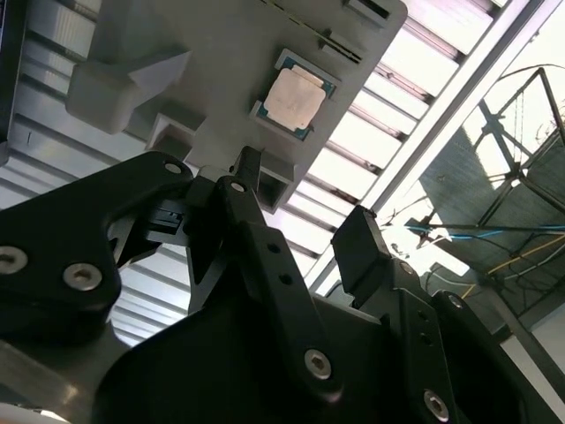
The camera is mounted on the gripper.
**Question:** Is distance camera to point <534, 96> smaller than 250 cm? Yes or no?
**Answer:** Yes

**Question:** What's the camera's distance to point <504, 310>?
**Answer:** About 126.6 cm

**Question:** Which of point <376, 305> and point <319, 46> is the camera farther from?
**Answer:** Point <319, 46>

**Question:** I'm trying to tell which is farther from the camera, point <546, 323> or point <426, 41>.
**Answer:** Point <546, 323>

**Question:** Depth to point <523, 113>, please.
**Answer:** About 112.3 cm

